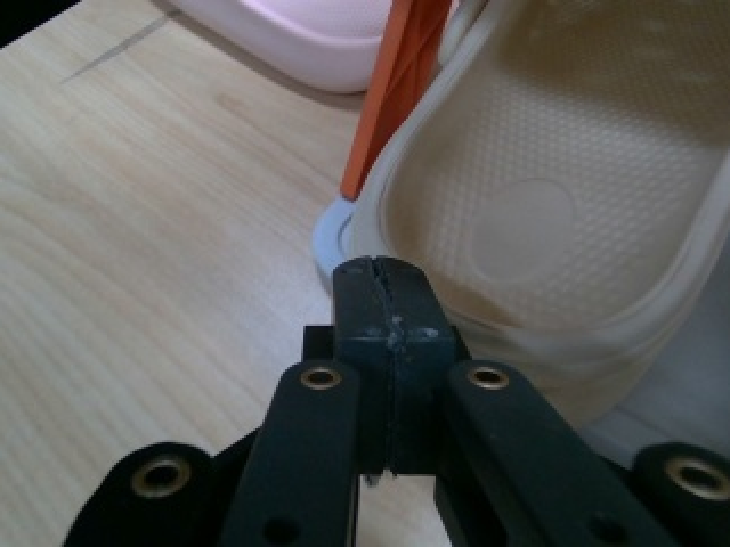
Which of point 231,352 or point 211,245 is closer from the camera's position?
point 231,352

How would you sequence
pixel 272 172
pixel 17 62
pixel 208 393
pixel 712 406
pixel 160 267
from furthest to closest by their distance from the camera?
1. pixel 17 62
2. pixel 272 172
3. pixel 160 267
4. pixel 208 393
5. pixel 712 406

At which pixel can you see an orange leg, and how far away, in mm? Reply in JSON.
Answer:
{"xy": [400, 78], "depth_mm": 170}

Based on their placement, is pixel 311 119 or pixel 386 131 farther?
pixel 311 119

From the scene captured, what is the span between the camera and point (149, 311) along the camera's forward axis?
0.181 m

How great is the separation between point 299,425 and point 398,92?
0.457ft

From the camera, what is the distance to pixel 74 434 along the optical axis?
6.19 inches

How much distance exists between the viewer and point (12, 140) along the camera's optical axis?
9.61 inches

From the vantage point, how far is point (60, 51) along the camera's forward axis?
28.5cm

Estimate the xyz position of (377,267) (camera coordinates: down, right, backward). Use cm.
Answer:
(-0.1, 0.2, -10.1)

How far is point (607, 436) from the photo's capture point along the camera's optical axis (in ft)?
0.417

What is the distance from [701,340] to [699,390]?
0.053ft

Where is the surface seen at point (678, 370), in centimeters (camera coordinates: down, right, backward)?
(2.8, 8.9, -14.6)

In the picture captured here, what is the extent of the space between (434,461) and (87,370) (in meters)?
0.142

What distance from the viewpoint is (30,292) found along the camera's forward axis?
19.0 centimetres

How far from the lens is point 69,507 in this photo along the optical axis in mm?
145

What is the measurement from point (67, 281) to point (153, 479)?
0.553 feet

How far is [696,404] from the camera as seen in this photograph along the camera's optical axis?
0.460 ft
